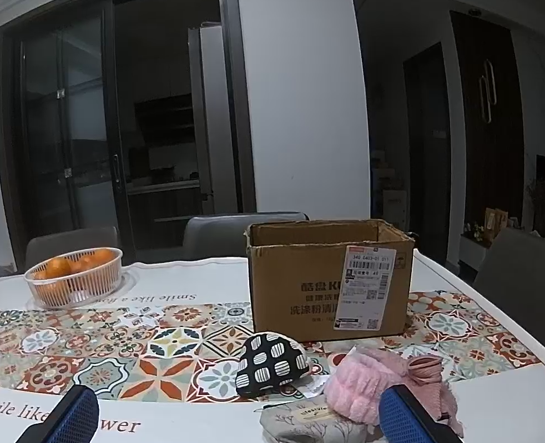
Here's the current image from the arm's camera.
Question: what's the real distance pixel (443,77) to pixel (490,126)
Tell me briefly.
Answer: Somewhere around 2.1 ft.

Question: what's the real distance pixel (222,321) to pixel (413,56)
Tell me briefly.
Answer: Somewhere around 11.9 ft.

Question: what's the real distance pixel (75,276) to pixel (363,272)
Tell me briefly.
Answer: Somewhere around 1.8 ft.

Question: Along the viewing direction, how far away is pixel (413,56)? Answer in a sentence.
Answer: Its depth is about 10.3 ft.

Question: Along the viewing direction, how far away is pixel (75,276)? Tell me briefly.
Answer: About 2.0 ft.

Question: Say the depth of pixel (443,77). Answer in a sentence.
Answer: Pixel (443,77) sits about 8.8 ft away.

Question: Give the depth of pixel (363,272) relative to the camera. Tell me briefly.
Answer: Roughly 1.5 ft.

